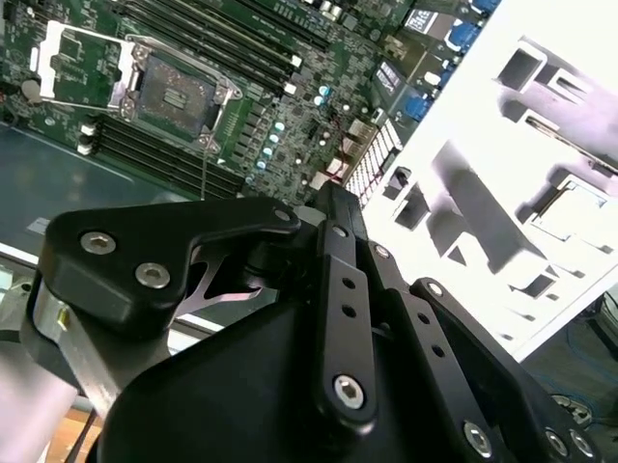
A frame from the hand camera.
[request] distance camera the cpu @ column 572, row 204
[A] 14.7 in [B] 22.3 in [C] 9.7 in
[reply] A
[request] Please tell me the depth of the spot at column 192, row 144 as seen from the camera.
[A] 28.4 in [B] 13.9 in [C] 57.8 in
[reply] B
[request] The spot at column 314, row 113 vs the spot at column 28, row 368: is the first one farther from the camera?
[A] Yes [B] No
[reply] B
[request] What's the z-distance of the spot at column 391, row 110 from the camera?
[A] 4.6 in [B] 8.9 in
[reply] B
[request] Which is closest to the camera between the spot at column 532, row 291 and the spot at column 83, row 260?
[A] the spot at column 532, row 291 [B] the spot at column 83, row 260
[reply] B
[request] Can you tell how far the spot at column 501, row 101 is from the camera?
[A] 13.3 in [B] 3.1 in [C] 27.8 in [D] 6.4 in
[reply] A
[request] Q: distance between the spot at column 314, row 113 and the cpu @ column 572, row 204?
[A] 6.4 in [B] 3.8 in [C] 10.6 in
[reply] C
